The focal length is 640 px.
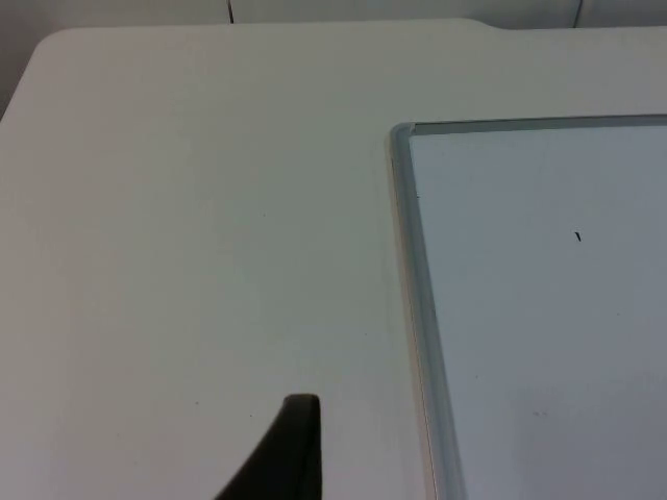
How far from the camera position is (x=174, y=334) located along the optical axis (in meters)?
0.449

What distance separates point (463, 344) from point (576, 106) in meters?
0.307

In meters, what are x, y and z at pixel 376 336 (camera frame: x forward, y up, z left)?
(0.448, -0.053, -0.027)

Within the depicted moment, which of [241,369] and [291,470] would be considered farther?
[241,369]

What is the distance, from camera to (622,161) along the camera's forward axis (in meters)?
0.566

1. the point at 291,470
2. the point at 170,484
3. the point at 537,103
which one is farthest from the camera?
the point at 537,103

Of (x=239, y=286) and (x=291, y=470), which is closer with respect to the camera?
(x=291, y=470)

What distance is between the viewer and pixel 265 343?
44.5 centimetres

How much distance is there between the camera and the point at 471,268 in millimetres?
489

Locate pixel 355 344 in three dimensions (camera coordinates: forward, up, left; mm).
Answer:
(445, -58, -13)

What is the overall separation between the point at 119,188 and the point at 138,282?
10.8cm

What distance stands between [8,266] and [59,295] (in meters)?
0.053

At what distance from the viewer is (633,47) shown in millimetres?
693

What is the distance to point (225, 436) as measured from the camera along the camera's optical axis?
40.0 centimetres

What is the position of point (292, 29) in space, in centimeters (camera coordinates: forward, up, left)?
(71.4, 25.8, 5.0)

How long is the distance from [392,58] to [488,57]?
0.332 feet

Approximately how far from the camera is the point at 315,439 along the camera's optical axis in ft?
0.335

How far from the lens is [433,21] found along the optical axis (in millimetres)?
729

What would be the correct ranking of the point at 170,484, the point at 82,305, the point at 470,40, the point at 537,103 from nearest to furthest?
the point at 170,484, the point at 82,305, the point at 537,103, the point at 470,40

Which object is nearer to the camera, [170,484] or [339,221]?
[170,484]

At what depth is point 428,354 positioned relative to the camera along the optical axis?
43.9 centimetres

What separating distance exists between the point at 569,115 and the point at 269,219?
30.9 centimetres

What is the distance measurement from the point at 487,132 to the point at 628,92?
0.529ft
